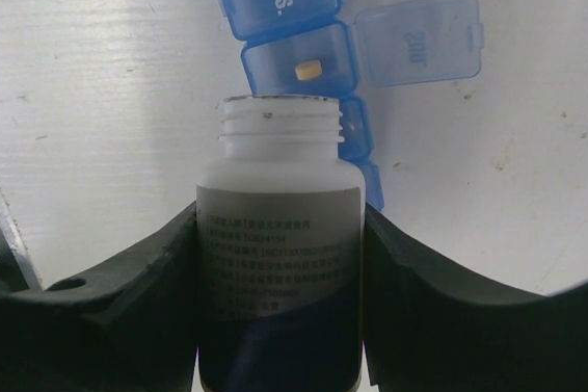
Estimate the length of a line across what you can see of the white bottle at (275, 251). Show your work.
Physical span ~ 4.4 cm
Endpoints: (201, 251), (361, 251)
Span in pixels = 361 - 201 = 160 px
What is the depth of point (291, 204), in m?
0.10
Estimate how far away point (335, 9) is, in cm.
13.4
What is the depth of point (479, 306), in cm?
5.2
